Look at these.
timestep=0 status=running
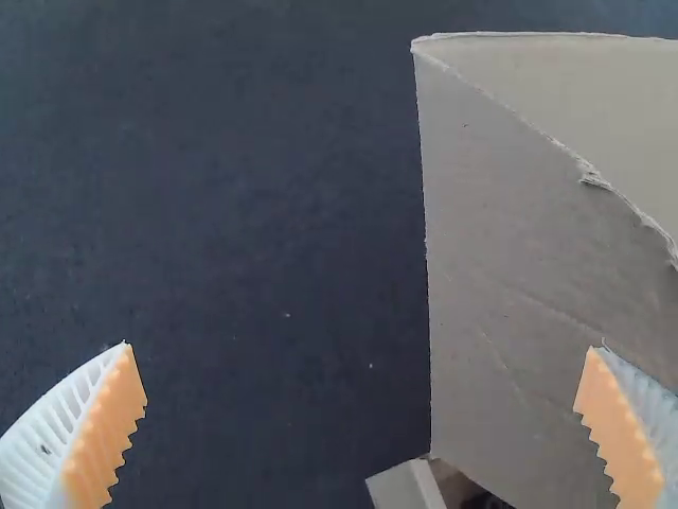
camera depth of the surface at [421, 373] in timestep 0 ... 0.286 m.
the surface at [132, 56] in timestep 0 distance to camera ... 0.345 m.
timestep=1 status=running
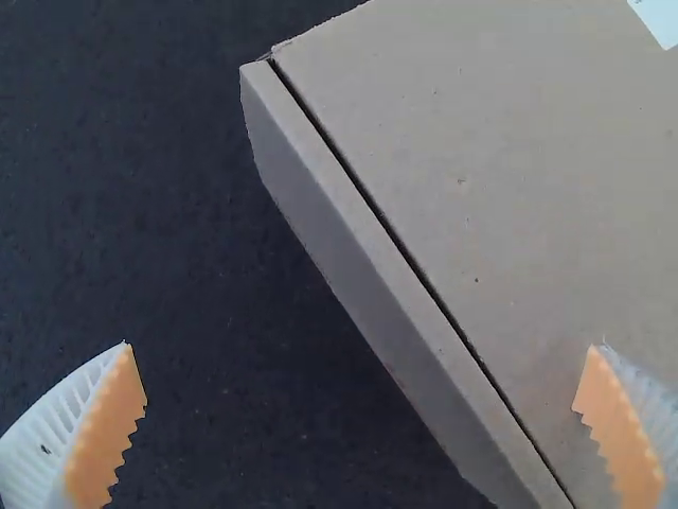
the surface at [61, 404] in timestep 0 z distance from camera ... 0.098 m.
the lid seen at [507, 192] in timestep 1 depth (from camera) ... 0.123 m.
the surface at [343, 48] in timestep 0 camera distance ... 0.379 m.
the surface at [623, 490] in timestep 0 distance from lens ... 0.094 m.
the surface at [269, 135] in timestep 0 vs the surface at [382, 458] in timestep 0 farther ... The surface at [269, 135] in timestep 0.
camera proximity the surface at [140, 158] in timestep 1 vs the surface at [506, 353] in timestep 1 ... The surface at [506, 353] in timestep 1.
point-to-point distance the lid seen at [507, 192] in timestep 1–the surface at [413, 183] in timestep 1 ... 0.021 m.
